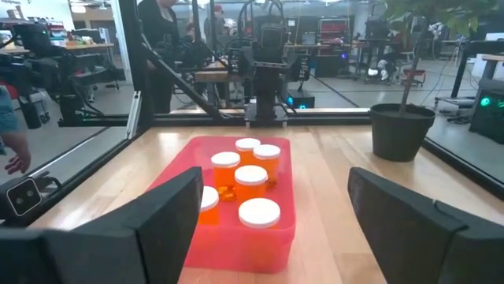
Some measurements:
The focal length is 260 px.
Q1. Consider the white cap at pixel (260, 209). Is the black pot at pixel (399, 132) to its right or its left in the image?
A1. right

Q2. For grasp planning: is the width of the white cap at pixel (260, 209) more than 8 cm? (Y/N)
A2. N

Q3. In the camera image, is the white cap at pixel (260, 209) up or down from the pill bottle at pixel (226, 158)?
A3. down

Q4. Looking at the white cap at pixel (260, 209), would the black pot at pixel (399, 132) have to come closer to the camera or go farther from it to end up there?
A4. closer

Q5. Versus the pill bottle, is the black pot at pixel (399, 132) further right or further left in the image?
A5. right

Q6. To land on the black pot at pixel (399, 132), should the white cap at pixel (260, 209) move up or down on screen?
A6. up

